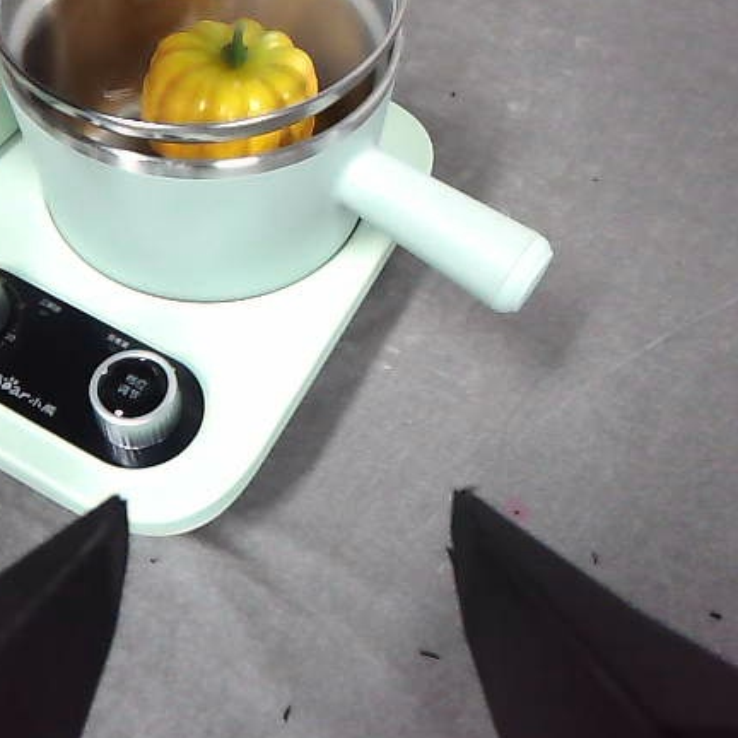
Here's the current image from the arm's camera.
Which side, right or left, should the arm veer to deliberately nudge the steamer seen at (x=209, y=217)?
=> left
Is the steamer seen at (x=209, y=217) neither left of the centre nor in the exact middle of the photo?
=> no
